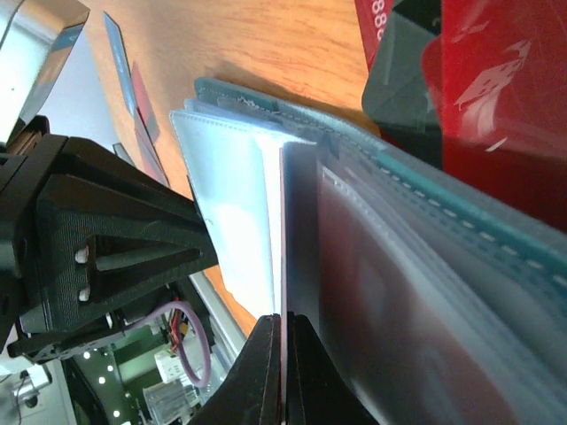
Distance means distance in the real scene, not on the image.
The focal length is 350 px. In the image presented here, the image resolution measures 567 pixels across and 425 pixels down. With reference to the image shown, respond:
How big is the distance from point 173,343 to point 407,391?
333 millimetres

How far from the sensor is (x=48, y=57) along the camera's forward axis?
0.300 feet

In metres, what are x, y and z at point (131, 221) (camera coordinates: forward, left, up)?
(0.133, 0.057, -0.005)

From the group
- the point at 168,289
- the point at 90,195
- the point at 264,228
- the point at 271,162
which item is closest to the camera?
the point at 271,162

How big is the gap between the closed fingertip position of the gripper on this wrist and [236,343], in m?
0.191

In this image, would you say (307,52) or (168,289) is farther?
(168,289)

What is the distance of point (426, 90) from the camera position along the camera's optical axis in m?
0.055

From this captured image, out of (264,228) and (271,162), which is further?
(264,228)

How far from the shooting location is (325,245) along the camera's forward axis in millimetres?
84

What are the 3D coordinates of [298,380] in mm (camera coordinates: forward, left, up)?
(64, -3, -31)

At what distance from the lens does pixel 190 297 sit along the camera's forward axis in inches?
12.91

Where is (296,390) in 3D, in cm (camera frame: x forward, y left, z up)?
(6.1, -0.3, -3.2)

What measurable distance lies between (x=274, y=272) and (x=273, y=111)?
51 millimetres

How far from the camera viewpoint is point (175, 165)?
0.783 feet

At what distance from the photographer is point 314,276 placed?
92 millimetres

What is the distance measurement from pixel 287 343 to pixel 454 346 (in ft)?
0.109

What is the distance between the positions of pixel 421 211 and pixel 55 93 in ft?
2.008

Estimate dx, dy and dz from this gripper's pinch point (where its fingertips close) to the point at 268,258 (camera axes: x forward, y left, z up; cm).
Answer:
(1.6, 0.4, 1.8)

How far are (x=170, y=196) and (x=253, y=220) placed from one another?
67mm

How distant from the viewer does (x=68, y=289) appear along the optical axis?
0.442ft

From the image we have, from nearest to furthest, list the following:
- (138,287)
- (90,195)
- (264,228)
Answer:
(264,228) → (90,195) → (138,287)

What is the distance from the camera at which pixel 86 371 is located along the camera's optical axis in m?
3.311

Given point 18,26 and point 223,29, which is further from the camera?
point 223,29

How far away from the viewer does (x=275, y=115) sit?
3.59 inches

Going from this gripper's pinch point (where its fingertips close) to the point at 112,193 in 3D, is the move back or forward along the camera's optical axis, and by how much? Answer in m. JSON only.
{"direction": "forward", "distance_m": 0.041}

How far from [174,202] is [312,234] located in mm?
91

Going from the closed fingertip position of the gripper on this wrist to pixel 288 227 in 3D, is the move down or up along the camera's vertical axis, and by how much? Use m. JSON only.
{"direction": "up", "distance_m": 0.030}
